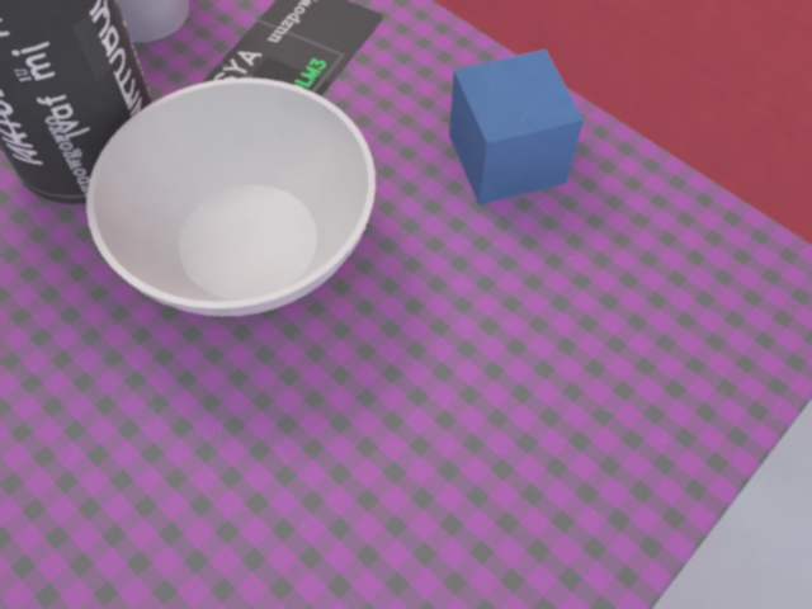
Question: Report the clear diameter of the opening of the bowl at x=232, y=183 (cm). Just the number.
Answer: 10.1

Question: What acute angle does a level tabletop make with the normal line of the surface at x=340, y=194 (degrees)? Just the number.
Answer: 35

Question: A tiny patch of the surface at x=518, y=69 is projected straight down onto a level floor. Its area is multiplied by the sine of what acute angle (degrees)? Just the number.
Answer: 90

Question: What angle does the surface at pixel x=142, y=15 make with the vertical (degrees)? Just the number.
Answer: 10

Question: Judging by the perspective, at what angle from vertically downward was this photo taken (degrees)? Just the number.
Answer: 30

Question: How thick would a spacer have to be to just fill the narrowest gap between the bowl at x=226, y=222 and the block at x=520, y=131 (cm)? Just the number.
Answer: 4.7

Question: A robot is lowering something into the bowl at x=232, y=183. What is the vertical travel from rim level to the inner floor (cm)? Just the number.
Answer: 3.8

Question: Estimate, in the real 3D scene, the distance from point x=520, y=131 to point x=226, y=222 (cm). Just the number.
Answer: 12.6

